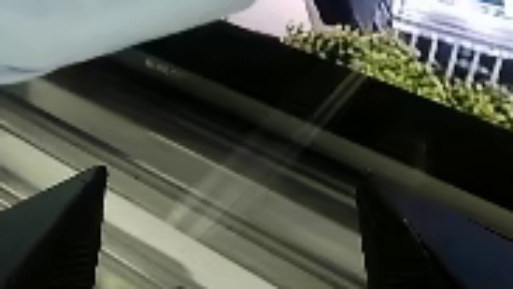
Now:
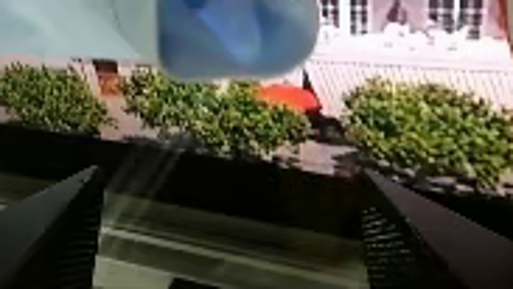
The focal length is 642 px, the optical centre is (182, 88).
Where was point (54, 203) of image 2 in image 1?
on the gripper
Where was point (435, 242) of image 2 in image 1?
on the gripper
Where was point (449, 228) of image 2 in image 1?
on the gripper
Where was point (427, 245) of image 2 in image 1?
on the gripper
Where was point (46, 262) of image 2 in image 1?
on the gripper
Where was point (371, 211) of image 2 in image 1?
on the gripper
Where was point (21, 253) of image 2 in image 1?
on the gripper
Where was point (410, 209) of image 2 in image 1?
on the gripper
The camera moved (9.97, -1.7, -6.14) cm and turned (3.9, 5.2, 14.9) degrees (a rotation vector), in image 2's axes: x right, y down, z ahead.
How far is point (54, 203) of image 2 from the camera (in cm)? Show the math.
Same point in image 1: it moves with the camera, so can't triangulate
Depth by eye ≈ 13.9 cm
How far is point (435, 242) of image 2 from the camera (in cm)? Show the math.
Same point in image 1: it moves with the camera, so can't triangulate
Depth by eye ≈ 12.1 cm
